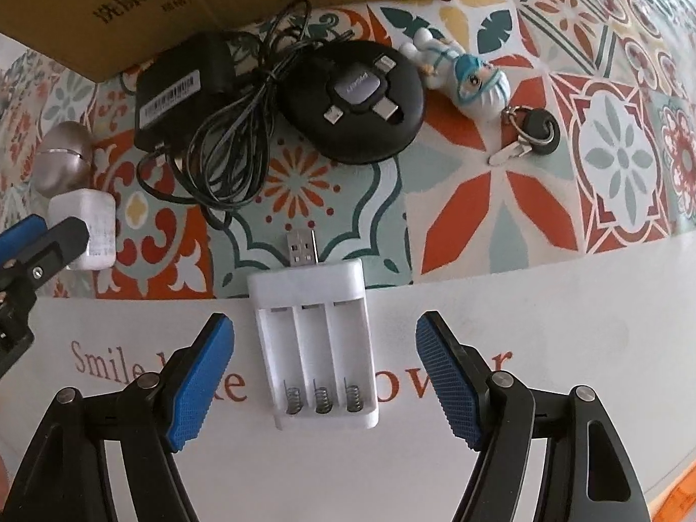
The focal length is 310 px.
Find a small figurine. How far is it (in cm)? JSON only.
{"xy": [477, 88], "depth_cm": 10.1}
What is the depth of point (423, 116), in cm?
10.7
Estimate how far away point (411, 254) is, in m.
0.13
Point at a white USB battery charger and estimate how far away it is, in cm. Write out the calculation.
Location: (309, 306)
Endpoints: (259, 337), (369, 324)
Span in the image = sqrt((369 - 259)**2 + (337 - 324)**2) = 111 px
Real span ~ 4.7 cm
Depth = focal length * real span / span in the image = 310 * 4.7 / 111 = 13.1 cm
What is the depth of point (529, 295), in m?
0.12
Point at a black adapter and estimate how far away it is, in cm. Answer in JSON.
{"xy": [191, 79], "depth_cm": 11.0}
